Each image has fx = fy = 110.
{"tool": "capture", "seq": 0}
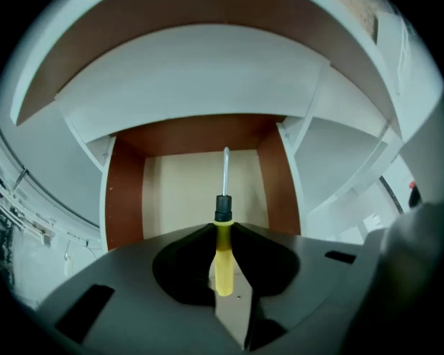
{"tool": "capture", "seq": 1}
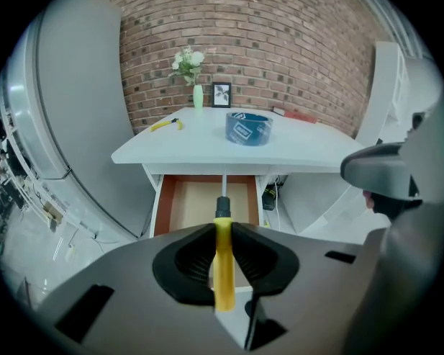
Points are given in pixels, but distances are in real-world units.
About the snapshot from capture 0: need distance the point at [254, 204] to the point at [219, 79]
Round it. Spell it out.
twenty-two centimetres
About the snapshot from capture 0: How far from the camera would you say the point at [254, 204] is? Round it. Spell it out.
twenty-two centimetres
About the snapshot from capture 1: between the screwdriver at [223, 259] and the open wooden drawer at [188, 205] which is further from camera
the open wooden drawer
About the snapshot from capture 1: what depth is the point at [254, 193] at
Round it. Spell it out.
thirty centimetres
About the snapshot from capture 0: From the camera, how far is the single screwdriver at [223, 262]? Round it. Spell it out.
ten centimetres
